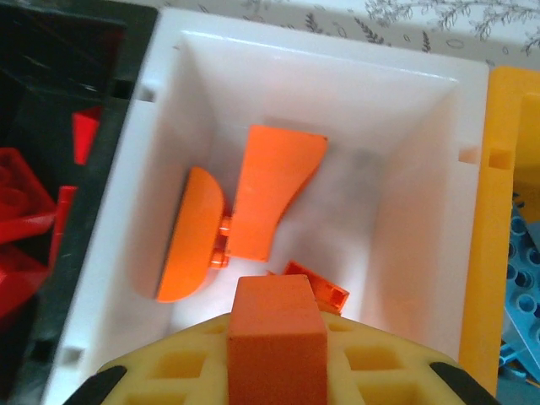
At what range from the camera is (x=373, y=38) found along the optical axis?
20.3 cm

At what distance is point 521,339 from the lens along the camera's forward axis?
155mm

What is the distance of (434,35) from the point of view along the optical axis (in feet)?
0.67

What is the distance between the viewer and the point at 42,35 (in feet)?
0.45

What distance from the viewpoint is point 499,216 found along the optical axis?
0.338 feet

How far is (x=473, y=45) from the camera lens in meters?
0.20

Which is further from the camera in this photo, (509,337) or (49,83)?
(49,83)

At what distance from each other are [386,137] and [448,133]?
4.9 centimetres

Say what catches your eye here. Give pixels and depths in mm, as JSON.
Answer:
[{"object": "black bin", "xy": [51, 84], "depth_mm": 188}, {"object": "yellow bin", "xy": [506, 169], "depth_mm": 106}, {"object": "white bin", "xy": [405, 211], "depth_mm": 140}]

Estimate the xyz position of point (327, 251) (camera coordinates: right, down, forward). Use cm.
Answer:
(3.0, 2.7, 17.8)

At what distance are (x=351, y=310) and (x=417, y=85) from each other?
0.11 meters

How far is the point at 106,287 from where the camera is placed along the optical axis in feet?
0.34

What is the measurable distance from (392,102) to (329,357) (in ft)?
0.34

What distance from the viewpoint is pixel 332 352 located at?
67 mm

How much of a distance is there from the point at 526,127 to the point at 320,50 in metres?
0.09

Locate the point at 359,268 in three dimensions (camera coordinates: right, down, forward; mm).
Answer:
(47, 36, 176)

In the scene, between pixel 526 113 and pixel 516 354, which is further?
pixel 516 354
